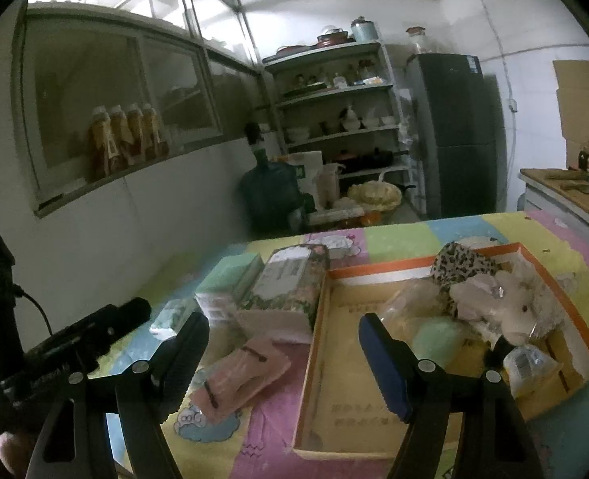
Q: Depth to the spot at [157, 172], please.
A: The camera's distance to the spot at [157, 172] comes out to 61.2 cm.
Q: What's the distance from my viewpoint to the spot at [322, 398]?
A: In this image, the depth of the spot at [322, 398] is roughly 18.7 cm.
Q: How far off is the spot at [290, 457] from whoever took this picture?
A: The estimated depth of the spot at [290, 457] from the camera is 14.2 cm.
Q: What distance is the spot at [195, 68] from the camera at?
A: Along the camera's viewing axis, the spot at [195, 68] is 99.0 cm out.
